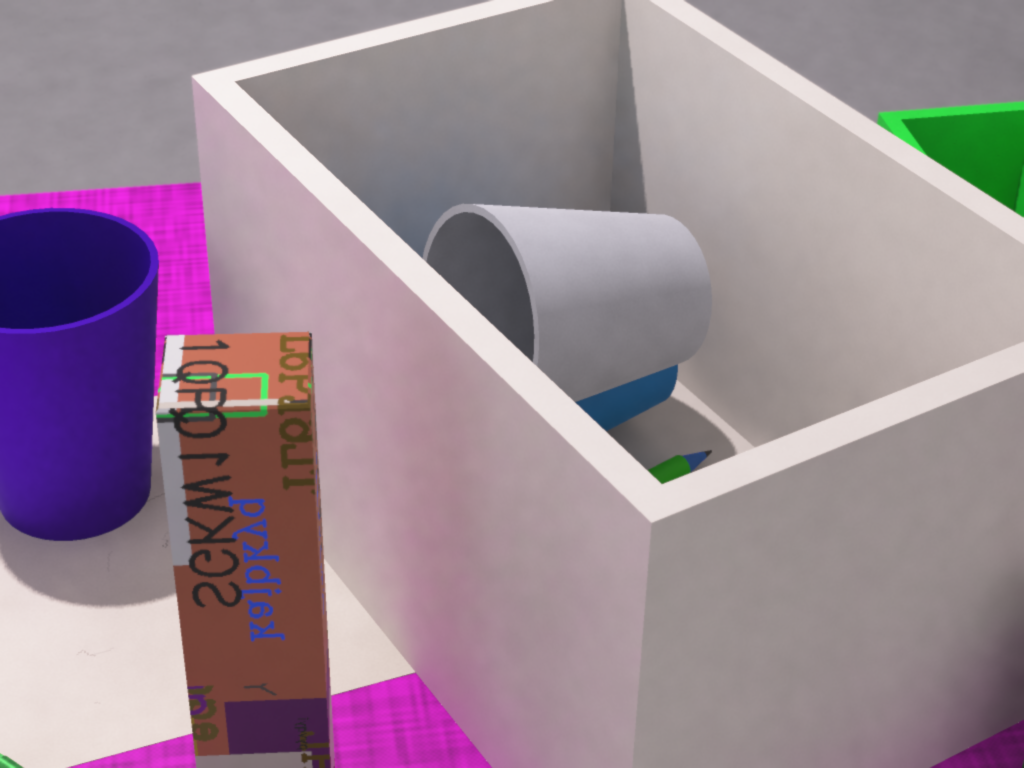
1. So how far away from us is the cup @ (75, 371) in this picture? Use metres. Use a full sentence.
The cup @ (75, 371) lies at roughly 0.710 meters from the camera.
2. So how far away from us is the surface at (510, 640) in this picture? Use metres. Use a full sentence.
The surface at (510, 640) lies at roughly 0.628 meters from the camera.
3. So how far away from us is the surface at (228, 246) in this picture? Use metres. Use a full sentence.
The surface at (228, 246) lies at roughly 0.747 meters from the camera.
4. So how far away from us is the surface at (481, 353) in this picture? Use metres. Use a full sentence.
The surface at (481, 353) lies at roughly 0.583 meters from the camera.
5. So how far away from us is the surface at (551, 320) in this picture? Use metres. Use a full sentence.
The surface at (551, 320) lies at roughly 0.665 meters from the camera.
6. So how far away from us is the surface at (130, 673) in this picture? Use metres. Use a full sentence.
The surface at (130, 673) lies at roughly 0.709 meters from the camera.
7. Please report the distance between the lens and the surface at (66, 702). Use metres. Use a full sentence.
The surface at (66, 702) has a depth from the camera of 0.697 meters.
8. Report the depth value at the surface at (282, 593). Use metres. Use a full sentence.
The estimated depth of the surface at (282, 593) from the camera is 0.567 meters.
